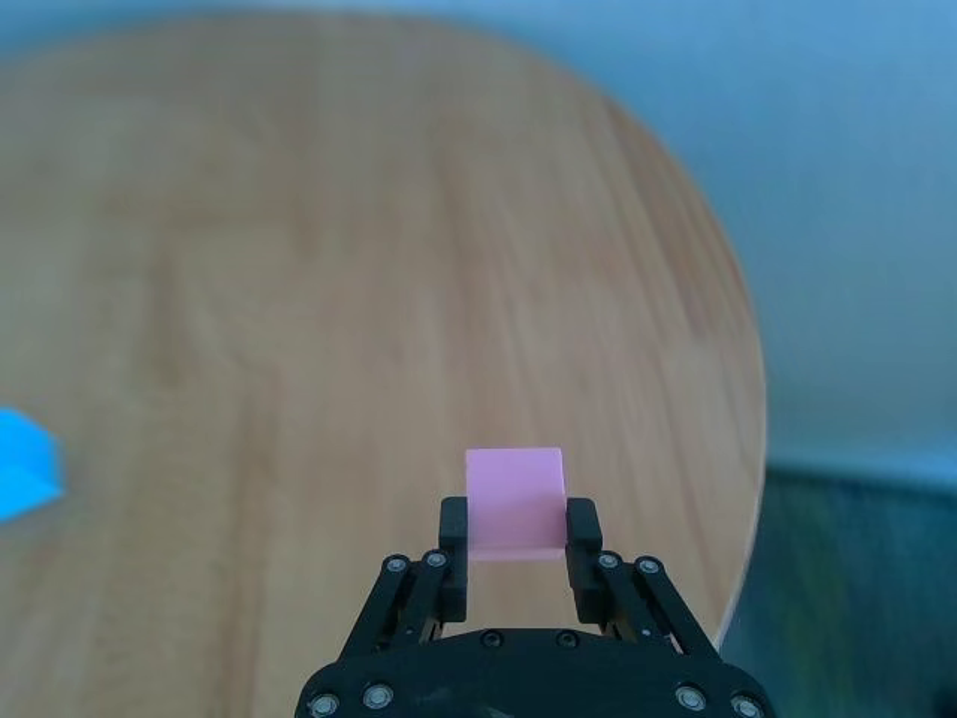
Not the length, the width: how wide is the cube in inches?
1.1 inches.
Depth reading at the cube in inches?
6.7 inches.
